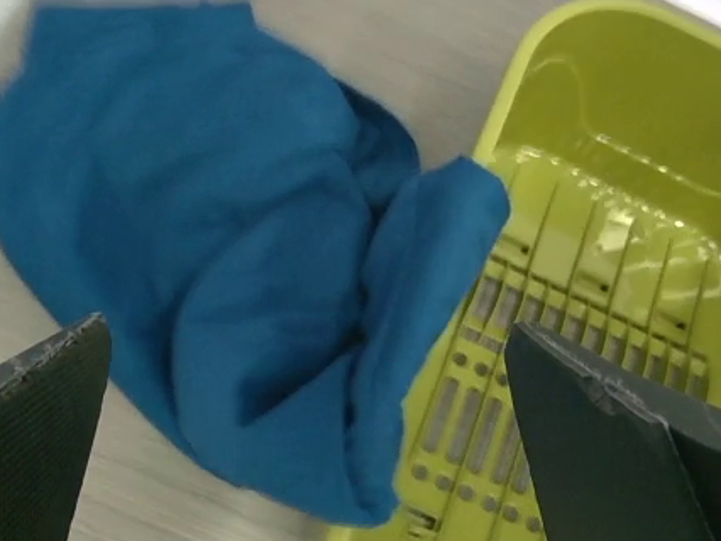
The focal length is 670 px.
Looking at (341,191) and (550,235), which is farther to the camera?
(550,235)

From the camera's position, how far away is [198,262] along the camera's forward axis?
0.413m

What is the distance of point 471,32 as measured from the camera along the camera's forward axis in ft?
1.793

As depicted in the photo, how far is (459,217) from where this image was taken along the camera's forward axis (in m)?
0.296

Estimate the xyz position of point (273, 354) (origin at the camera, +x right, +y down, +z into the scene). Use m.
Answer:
(-0.049, 0.046, 0.369)

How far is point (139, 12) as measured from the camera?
18.81 inches

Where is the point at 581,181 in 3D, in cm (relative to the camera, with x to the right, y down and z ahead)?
(16.3, -6.6, 49.8)

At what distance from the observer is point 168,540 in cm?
38.5

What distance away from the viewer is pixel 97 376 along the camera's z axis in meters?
0.139

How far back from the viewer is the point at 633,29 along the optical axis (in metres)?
0.374

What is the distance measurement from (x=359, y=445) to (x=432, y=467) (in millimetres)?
175

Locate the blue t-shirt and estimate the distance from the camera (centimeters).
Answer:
(225, 254), 40.6 centimeters

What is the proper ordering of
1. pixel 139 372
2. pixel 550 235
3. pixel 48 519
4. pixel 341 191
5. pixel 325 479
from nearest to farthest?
pixel 48 519
pixel 325 479
pixel 139 372
pixel 341 191
pixel 550 235

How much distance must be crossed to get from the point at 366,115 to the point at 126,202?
0.176 meters

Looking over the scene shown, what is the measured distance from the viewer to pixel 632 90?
0.419 meters

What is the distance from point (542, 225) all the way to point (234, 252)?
224mm

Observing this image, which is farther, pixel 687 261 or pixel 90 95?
pixel 687 261

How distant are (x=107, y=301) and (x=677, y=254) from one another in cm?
40.3
